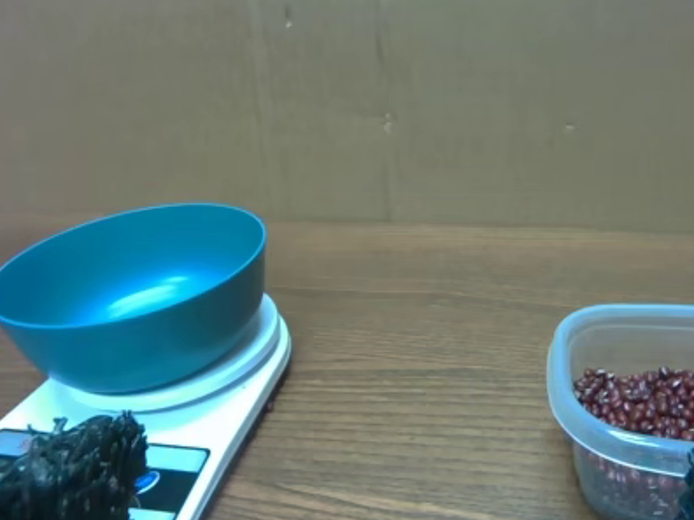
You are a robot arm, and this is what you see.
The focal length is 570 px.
[request] Regarding the picture, is the white scale at (198, 415) down or up from the blue bowl at (120, 330)? Return JSON.
[reply] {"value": "down"}
[request] left or right: the white scale at (198, 415) position relative to gripper in the image? Return JSON.
[reply] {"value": "left"}
[request] To widen the gripper's gap from the blue bowl at (120, 330), is a move to the left or to the right needed? Return JSON.
[reply] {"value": "right"}
